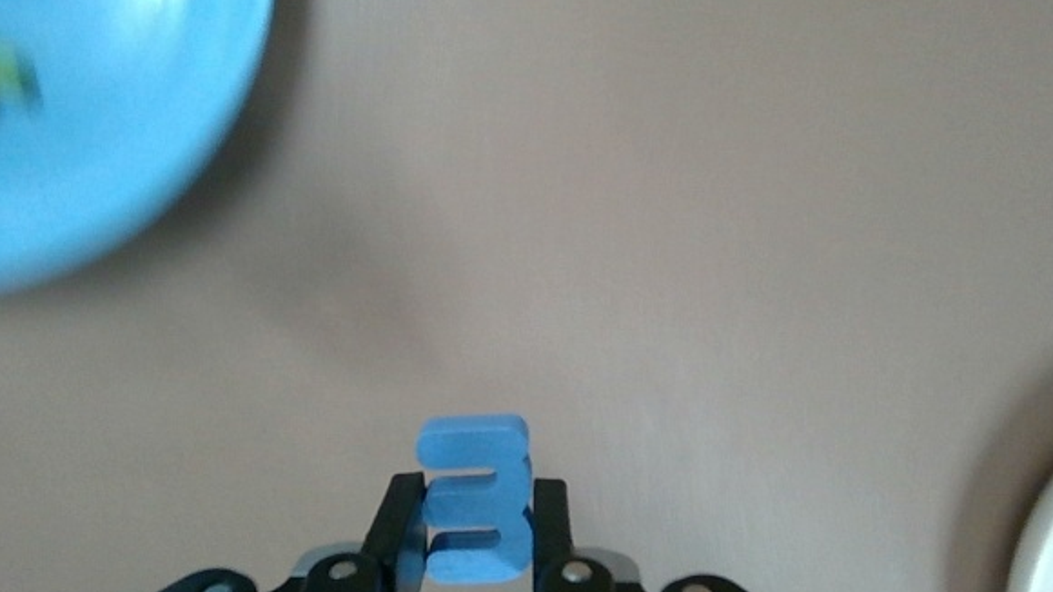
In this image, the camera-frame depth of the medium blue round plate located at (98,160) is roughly 204mm.
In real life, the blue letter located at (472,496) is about 36mm long.
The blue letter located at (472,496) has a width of 24mm.
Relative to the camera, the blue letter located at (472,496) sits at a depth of 149mm.
